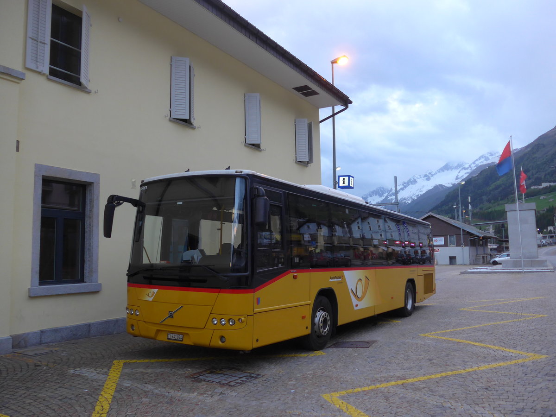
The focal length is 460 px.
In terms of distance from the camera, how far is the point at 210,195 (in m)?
6.73

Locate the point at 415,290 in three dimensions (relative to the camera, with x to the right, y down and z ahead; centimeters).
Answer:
(396, 236, 1337)

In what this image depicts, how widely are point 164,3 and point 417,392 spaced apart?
10216 millimetres

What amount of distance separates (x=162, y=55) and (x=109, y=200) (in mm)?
6126

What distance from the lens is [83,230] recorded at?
31.0ft

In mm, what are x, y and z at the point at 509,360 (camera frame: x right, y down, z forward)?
(3406, 2233, 6816)

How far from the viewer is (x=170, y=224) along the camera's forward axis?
693 centimetres

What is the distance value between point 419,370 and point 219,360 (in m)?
3.01

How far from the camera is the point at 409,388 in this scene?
554 centimetres

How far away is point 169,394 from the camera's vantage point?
5.45 meters

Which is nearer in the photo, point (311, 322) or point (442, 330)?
point (311, 322)

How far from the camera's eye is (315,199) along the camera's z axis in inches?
329

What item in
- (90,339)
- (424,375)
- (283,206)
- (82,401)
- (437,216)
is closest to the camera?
(82,401)

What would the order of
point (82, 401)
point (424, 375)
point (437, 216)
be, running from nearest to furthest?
point (82, 401) → point (424, 375) → point (437, 216)

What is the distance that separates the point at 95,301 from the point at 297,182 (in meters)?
9.85

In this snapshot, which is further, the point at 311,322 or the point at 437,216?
the point at 437,216

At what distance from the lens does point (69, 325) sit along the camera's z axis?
8.77 metres

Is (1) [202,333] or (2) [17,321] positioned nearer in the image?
(1) [202,333]

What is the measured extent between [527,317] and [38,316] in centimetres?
1056

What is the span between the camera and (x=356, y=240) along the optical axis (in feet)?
32.1

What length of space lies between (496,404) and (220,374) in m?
3.47

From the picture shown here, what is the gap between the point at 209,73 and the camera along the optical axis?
43.8 feet

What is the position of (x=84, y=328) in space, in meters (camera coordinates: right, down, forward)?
(-3.77, 2.34, 9.03)
